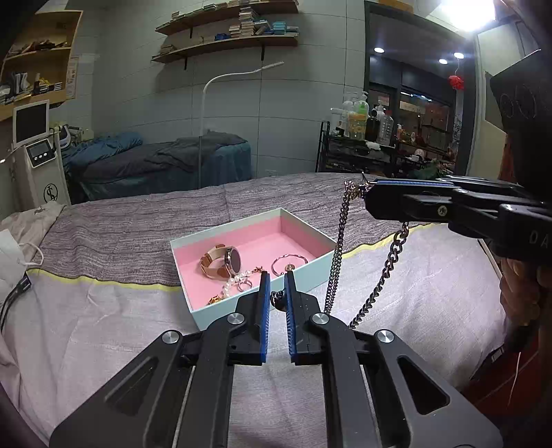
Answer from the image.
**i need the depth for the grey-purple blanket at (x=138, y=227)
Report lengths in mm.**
around 391 mm

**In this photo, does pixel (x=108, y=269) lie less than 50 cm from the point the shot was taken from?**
yep

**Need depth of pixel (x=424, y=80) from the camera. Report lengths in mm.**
around 2998 mm

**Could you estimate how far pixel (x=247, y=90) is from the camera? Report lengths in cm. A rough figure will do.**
around 134 cm

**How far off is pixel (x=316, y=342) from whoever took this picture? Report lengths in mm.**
around 69 mm

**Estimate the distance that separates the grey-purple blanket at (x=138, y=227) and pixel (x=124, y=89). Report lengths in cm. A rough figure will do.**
around 220 cm

